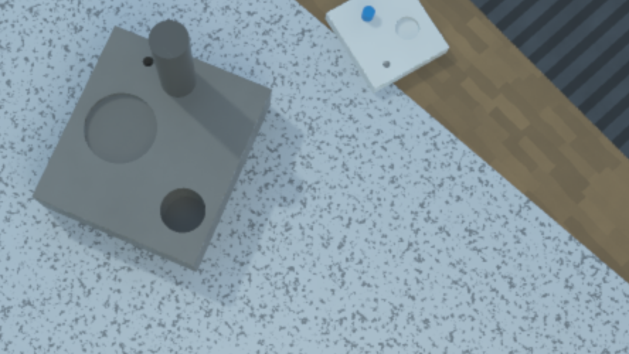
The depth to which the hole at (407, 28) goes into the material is 0.3cm.
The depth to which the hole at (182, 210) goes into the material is 2.8cm.
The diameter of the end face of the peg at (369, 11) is 0.9cm.
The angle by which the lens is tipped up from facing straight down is 14 degrees.
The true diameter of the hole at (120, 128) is 4.7cm.
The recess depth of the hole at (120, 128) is 0.4cm.
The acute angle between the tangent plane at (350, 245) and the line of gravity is 90 degrees.
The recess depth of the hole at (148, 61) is 1.2cm.
